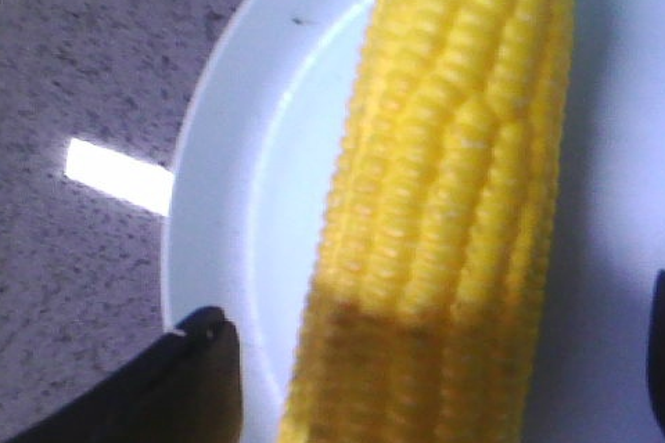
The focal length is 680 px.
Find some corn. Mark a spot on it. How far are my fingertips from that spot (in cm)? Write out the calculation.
Where the fingertips would meet: at (452, 352), depth ≈ 11.7 cm
Corn: at (403, 417), depth ≈ 12.3 cm
Forward = object depth − fingertip depth = 12.3 − 11.7 = 0.6 cm
Right of the fingertips ≈ -0.9 cm
Down from the fingertips ≈ 1.3 cm
Total distance = √(forward² + right² + down²) = √(0.6² + (-0.9)² + 1.3²) = 1.7 cm
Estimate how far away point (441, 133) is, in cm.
12.5
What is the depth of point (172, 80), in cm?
22.5
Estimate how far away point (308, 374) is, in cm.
13.2
